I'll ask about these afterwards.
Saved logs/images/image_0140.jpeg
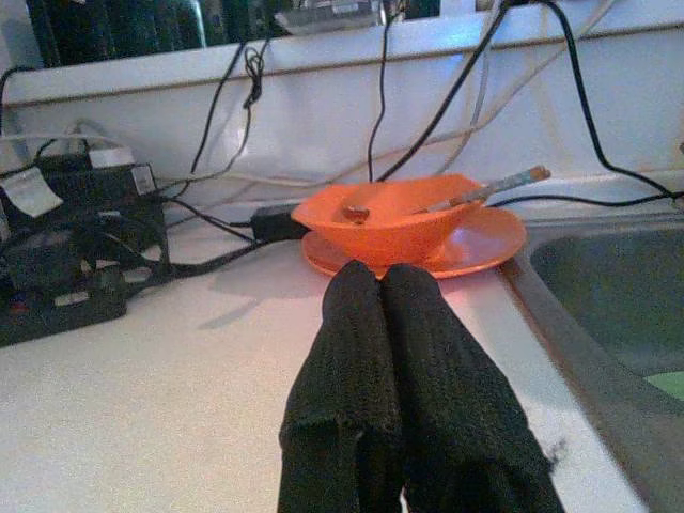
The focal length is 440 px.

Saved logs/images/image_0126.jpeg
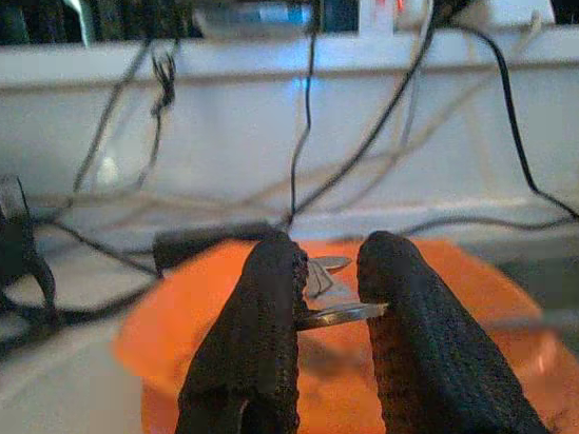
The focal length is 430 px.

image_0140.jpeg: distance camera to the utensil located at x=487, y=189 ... 33.5 cm
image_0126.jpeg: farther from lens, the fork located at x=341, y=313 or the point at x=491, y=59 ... The point at x=491, y=59
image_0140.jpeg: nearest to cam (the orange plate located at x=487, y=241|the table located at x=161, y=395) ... The table
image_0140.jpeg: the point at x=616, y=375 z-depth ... 24.1 cm
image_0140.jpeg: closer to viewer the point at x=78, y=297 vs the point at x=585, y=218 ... The point at x=78, y=297
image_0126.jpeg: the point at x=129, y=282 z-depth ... 42.3 cm
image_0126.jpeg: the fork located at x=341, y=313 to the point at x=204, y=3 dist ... 47.9 cm
